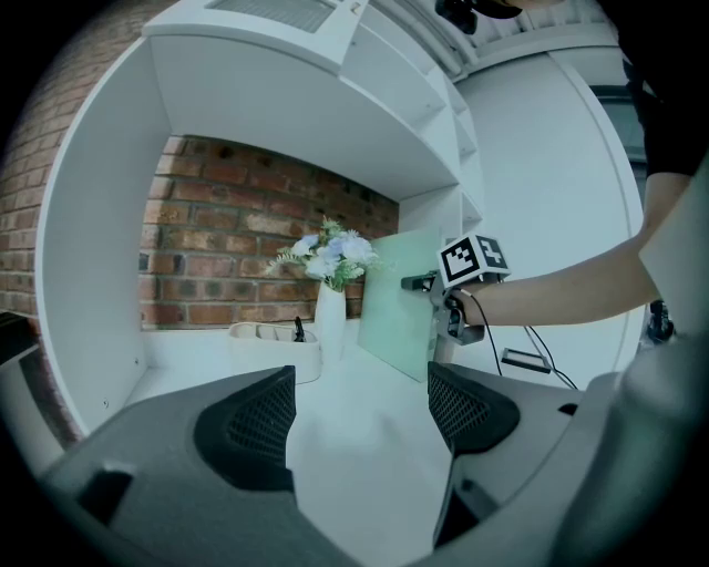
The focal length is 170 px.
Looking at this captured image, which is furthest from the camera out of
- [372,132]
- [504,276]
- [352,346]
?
[352,346]

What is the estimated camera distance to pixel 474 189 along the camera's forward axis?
57.0 cm

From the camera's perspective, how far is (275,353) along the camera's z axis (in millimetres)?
260

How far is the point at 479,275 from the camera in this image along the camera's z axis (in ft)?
0.632

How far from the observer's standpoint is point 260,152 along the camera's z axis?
346 millimetres

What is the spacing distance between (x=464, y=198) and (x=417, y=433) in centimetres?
59.9

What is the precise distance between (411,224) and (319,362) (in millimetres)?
487

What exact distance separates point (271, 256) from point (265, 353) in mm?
258

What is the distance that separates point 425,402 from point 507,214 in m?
0.709

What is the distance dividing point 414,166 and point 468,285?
32.9cm

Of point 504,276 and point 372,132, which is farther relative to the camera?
point 372,132

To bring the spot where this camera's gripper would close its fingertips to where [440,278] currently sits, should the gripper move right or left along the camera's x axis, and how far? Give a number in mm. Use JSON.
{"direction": "right", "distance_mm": 119}

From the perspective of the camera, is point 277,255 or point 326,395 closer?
point 326,395

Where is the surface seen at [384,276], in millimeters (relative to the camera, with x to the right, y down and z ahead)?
(66, -17, 421)

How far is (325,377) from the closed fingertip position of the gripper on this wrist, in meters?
0.266

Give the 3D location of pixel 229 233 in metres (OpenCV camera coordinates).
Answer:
(-0.314, -0.122, 0.339)

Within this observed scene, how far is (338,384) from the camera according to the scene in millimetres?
301

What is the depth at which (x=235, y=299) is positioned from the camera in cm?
36.2

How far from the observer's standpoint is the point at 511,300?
16.2cm

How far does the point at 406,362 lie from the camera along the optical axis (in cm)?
35.2

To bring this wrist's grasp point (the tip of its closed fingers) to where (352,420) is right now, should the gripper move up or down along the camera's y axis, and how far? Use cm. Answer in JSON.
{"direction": "down", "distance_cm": 15.9}

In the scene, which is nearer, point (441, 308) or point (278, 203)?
point (441, 308)

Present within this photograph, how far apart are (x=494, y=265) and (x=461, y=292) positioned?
6.1 centimetres

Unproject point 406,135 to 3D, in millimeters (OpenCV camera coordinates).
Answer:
(92, -291, 261)

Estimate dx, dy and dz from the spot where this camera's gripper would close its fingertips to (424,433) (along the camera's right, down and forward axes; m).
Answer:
(0.090, 0.171, 0.080)

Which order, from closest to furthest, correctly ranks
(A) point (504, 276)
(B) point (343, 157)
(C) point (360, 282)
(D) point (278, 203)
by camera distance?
(A) point (504, 276) < (B) point (343, 157) < (D) point (278, 203) < (C) point (360, 282)

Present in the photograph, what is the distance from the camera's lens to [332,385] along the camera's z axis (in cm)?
29.5
